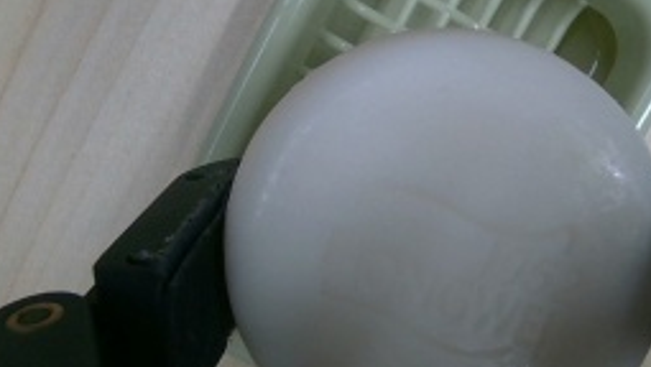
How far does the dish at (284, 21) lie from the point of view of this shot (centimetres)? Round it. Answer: 12 centimetres or so.
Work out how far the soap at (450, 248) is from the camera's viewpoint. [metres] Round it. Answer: The depth is 0.07 metres.
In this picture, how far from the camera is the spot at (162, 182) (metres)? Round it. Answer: It's 0.16 metres away.
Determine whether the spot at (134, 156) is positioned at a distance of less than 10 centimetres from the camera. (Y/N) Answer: N
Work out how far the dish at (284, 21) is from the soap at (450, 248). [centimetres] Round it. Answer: 7 centimetres or so.
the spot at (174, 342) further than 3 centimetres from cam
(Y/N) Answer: Y
